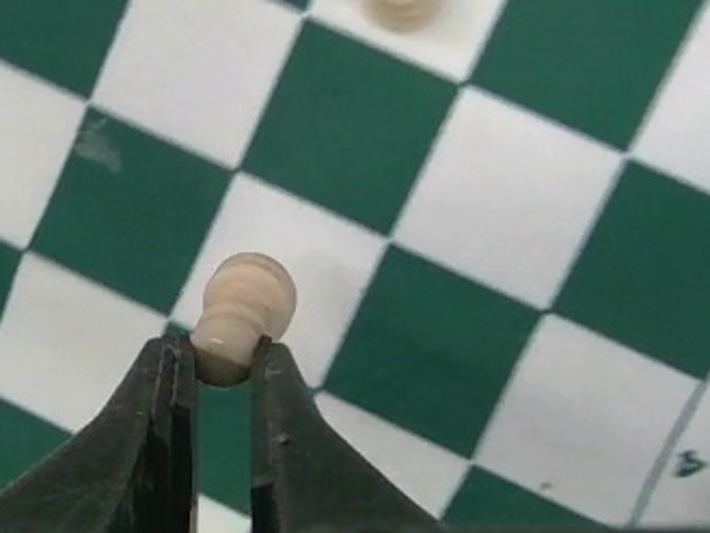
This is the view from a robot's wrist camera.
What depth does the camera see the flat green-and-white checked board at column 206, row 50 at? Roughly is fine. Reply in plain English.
20 centimetres.
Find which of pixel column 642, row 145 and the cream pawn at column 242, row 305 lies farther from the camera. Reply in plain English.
I think pixel column 642, row 145.
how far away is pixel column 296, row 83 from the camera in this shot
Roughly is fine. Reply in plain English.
Approximately 20 centimetres.
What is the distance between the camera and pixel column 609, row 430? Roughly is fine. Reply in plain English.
Around 21 centimetres.
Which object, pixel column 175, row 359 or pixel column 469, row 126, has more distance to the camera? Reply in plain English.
My answer is pixel column 469, row 126.
